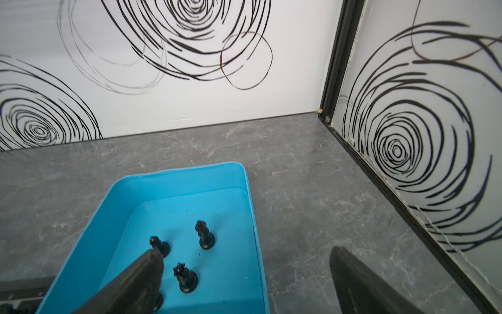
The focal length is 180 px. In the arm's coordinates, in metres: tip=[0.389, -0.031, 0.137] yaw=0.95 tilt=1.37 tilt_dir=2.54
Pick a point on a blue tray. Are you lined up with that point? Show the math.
Blue tray: at (190, 177)
Spot straight below the gripper: below the picture
Offset right in the picture ≈ -0.087 m
Offset up in the picture ≈ 0.146 m
Picture right, in the arm's axes = (cos(yaw), sin(yaw)) = (cos(0.95), sin(0.95)) = (0.582, 0.813)
Picture up, in the arm's axes = (-sin(yaw), cos(yaw)) = (-0.813, 0.582)
Move = offset right · picture right + offset up · picture up = -0.087 · (0.582, 0.813) + 0.146 · (-0.813, 0.582) = (-0.169, 0.014) m
Goal = tip + move = (0.389, -0.031) + (-0.169, 0.014) = (0.220, -0.017) m
Length of the move = √((-0.169)² + 0.014²) = 0.170 m
Lined up (within 0.02 m)? 0.170 ≥ 0.02, so no
